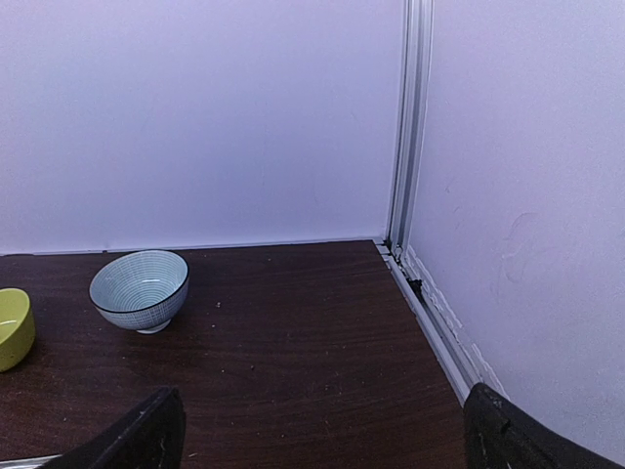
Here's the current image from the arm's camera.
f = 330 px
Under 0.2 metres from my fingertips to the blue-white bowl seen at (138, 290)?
No
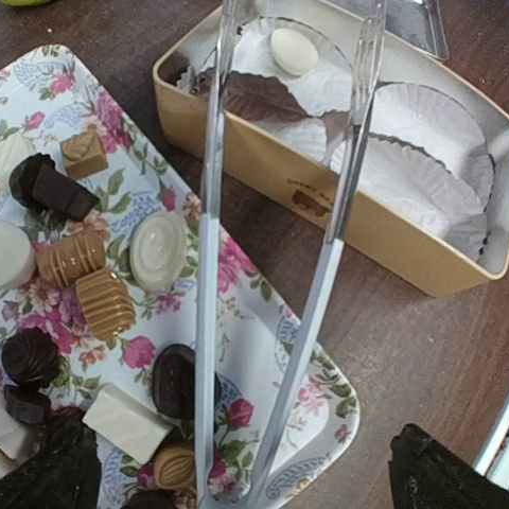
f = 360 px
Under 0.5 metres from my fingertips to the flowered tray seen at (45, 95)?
Yes
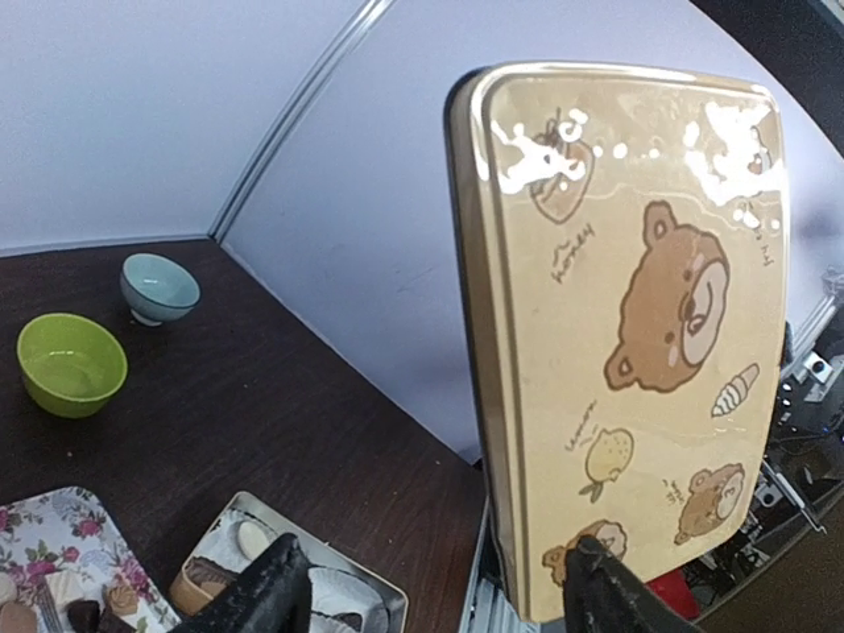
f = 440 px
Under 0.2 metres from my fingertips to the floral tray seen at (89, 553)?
No
